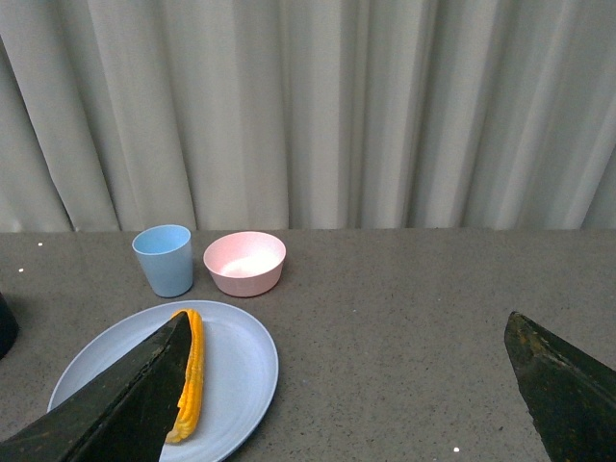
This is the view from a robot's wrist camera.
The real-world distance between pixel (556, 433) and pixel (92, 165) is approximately 711 millimeters.
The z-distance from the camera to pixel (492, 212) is 709 millimeters.
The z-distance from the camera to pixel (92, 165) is 637 millimeters.
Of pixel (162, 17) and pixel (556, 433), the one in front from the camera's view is pixel (556, 433).
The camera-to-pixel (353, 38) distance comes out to 567 millimeters.
